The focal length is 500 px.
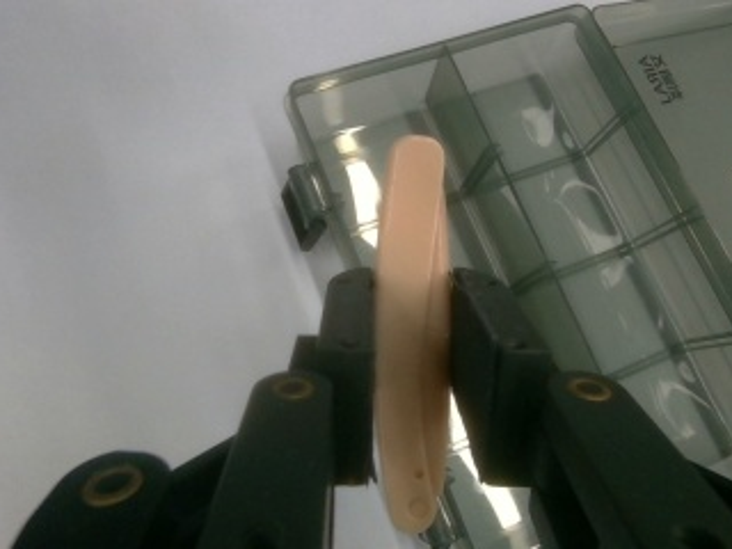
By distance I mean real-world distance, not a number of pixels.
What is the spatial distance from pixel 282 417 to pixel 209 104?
0.652ft

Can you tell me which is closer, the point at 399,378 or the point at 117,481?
the point at 117,481

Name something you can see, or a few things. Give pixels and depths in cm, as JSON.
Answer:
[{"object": "strip", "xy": [415, 216], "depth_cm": 8.4}, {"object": "box", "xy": [614, 195], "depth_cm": 22.5}]

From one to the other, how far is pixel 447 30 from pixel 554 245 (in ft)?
0.39

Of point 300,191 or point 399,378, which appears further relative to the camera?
point 300,191

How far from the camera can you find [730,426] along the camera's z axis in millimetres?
202

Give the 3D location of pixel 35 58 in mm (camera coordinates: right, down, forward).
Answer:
(-150, -98, 223)

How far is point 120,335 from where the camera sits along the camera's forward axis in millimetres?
196

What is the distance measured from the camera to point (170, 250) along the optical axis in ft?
0.68

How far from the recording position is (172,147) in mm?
217

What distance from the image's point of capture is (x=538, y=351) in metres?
0.07

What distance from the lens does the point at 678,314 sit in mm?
212

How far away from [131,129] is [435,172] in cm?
18.2

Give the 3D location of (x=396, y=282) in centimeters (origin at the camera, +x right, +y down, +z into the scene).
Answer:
(0.5, 0.1, 8.4)

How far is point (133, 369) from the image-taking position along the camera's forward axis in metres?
0.19

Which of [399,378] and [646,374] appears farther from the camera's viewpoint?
[646,374]

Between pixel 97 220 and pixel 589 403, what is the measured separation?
204 millimetres

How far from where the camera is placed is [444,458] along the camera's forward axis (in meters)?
0.09
